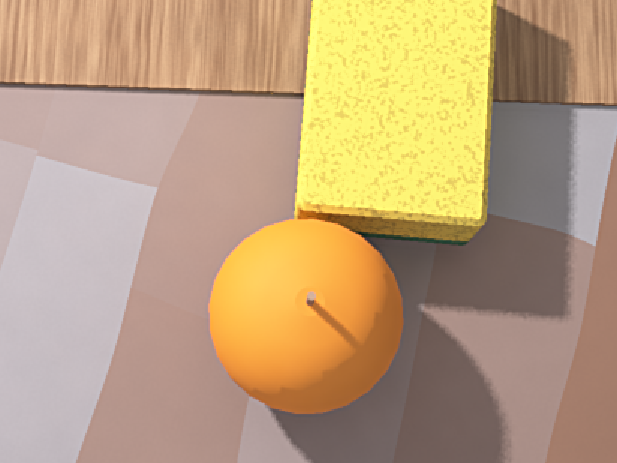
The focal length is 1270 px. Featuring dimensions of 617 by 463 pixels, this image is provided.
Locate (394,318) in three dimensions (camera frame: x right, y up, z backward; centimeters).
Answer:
(2.6, -2.6, -38.1)

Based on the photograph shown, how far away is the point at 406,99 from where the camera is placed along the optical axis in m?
0.403

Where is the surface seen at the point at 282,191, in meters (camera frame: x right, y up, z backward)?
(-0.009, 0.014, -0.431)

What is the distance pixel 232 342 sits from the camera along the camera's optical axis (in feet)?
1.230

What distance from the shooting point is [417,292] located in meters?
0.426

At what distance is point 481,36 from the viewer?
1.341 feet

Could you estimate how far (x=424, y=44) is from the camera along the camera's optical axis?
1.336 ft

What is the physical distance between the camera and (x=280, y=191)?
0.431 m

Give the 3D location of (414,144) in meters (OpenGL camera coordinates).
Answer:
(0.033, 0.027, -0.400)

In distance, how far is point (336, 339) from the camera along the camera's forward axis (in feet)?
1.207

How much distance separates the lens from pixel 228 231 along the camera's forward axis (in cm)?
42.7

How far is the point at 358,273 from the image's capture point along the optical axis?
0.374 metres
